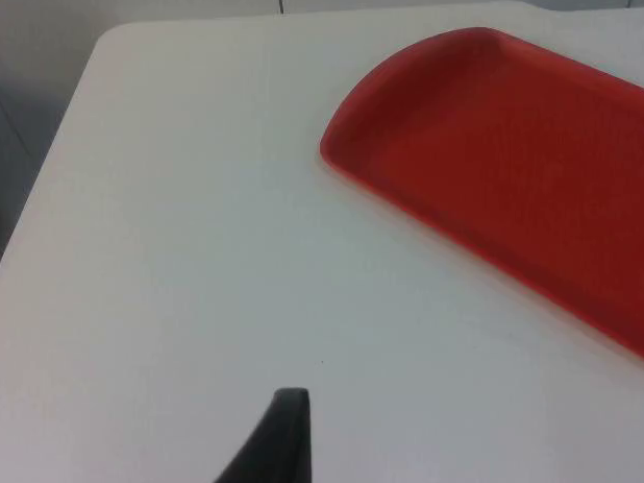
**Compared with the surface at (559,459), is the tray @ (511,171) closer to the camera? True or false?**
False

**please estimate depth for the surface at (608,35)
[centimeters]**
67.0 cm

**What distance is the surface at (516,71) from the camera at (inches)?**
25.1 in

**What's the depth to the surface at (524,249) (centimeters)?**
49.1 cm

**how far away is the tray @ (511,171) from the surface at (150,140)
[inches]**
13.1 in

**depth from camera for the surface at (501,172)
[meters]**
0.548 m

